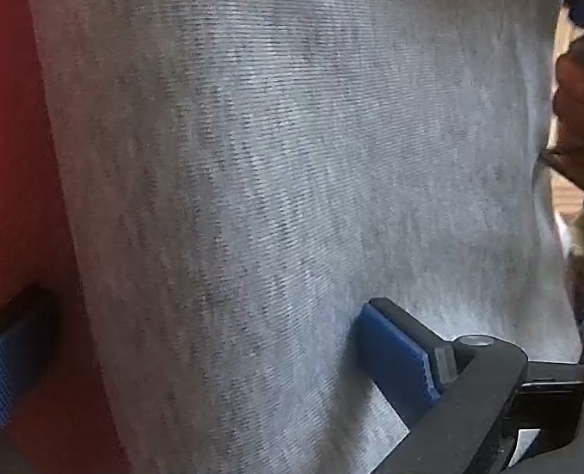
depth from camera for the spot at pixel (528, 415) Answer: Approx. 0.095 m.
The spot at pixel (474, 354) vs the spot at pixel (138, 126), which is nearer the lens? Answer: The spot at pixel (474, 354).
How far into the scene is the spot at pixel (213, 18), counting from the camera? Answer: Approx. 0.130 m.
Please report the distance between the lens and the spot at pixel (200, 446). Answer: Approx. 0.132 m.
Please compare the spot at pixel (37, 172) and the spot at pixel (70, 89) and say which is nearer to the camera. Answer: The spot at pixel (70, 89).
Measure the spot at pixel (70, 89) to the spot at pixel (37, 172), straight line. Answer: Approx. 0.038 m.
